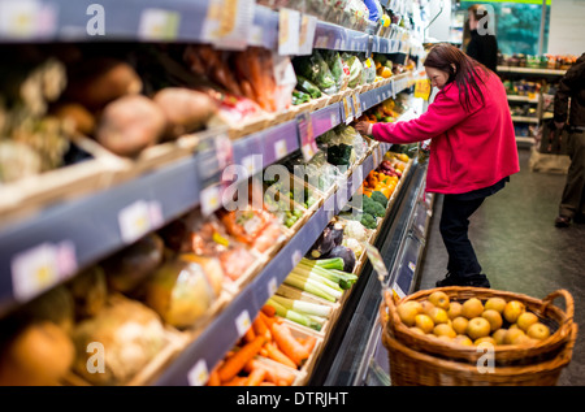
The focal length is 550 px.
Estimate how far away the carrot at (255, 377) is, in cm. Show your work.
Endpoints: (245, 385), (265, 369)
Real size: about 9.1 cm
Size in pixels = sqrt((265 - 245)^2 + (385 - 369)^2) = 26 px
Depth = focal length * real size / size in pixels = 550 * 9.1 / 26 = 192.5 cm
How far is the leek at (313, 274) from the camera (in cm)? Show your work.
Endpoints: (293, 269), (340, 288)
Real size: about 25.2 cm
Size in pixels = sqrt((340 - 293)^2 + (288 - 269)^2) = 51 px
Depth = focal length * real size / size in pixels = 550 * 25.2 / 51 = 271.8 cm
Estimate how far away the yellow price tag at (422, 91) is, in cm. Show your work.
Endpoints: (425, 78), (425, 100)
Real size: about 23.8 cm
Size in pixels = 100 - 78 = 22 px
Depth = focal length * real size / size in pixels = 550 * 23.8 / 22 = 595.0 cm
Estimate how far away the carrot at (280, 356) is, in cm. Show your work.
Endpoints: (264, 347), (297, 367)
Real size: about 14.7 cm
Size in pixels = sqrt((297 - 264)^2 + (367 - 347)^2) = 39 px
Depth = focal length * real size / size in pixels = 550 * 14.7 / 39 = 207.3 cm
